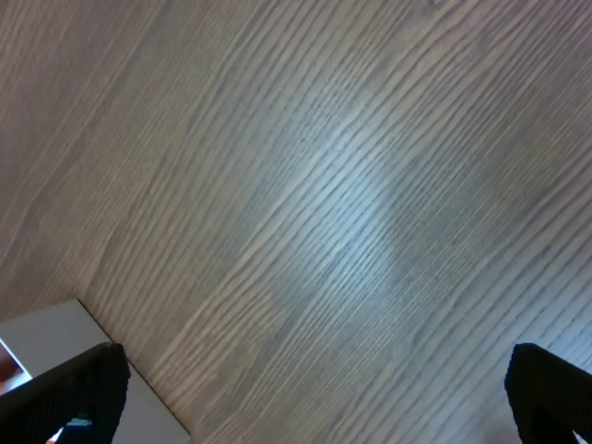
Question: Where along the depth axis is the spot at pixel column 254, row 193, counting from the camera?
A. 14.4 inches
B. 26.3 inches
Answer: A. 14.4 inches

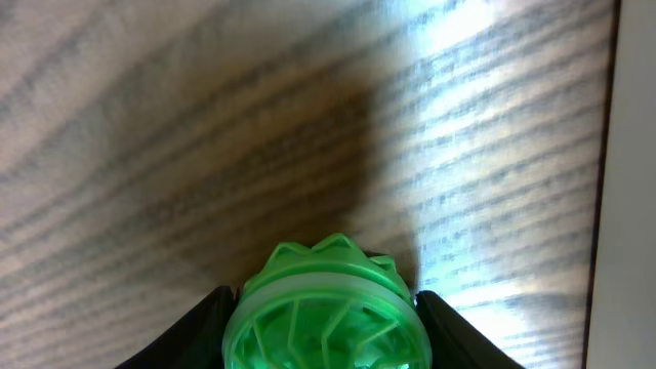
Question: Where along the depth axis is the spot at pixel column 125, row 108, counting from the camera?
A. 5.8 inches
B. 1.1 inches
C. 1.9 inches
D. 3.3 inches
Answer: D. 3.3 inches

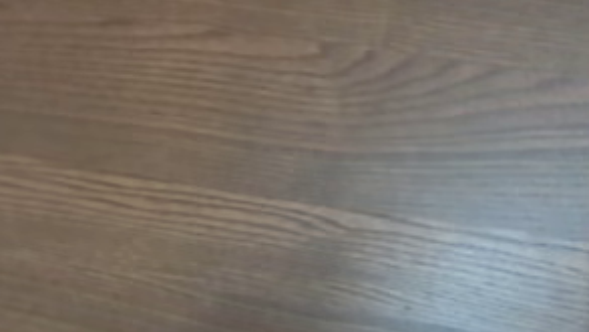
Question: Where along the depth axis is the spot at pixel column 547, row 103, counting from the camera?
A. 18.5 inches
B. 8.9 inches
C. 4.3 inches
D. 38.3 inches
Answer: A. 18.5 inches

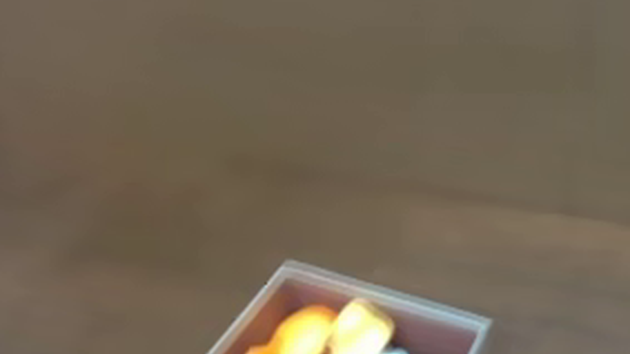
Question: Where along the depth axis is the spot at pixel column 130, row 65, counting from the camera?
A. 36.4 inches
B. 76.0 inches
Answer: A. 36.4 inches

